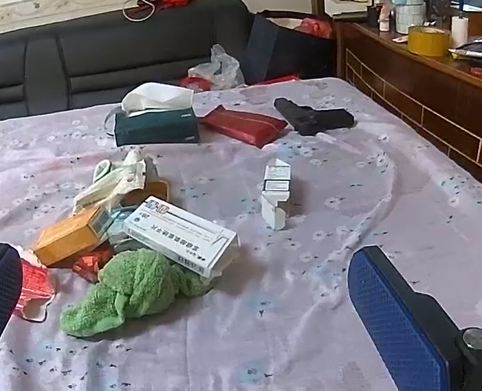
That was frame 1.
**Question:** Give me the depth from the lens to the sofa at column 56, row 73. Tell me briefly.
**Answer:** I'd say 157.3 cm.

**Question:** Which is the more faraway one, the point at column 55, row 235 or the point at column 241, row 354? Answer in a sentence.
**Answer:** The point at column 55, row 235 is the more distant one.

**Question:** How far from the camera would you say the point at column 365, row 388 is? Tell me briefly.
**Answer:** About 31.7 cm.

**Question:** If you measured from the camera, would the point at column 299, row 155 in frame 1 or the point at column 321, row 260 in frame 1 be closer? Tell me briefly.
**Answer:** the point at column 321, row 260 in frame 1

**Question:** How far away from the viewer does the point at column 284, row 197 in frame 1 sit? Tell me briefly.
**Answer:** Approximately 52.2 cm.

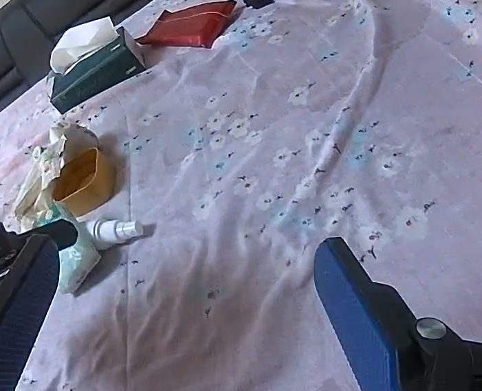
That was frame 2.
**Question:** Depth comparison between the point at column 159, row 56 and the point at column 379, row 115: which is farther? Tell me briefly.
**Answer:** The point at column 159, row 56, it's more distant.

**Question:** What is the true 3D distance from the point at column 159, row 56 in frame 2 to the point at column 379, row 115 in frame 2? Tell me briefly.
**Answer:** It's about 37.1 cm.

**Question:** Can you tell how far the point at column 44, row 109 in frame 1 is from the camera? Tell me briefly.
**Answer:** Approximately 159.1 cm.

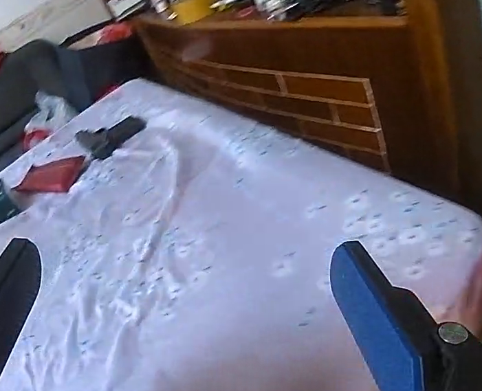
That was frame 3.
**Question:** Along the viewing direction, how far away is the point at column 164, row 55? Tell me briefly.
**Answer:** It's roughly 127.0 cm from the lens.

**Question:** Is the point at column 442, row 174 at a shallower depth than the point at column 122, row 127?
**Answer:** Yes

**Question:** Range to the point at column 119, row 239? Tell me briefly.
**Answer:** About 54.9 cm.

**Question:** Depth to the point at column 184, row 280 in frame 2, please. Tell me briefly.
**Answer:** I'd say 31.8 cm.

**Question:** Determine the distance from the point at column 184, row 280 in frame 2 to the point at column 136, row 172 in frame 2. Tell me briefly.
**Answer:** Somewhere around 16.0 cm.

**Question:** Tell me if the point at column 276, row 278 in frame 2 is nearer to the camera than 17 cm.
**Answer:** No

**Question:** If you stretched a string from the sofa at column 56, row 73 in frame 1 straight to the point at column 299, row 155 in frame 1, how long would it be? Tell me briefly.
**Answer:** 131.5 cm or so.

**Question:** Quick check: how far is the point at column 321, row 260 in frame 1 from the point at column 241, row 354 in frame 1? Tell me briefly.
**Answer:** Best guess: 15.0 cm.

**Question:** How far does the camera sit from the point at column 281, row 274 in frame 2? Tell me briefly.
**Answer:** Estimated at 28.3 cm.

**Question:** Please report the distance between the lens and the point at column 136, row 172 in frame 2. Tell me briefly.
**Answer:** 43.4 cm from the camera.

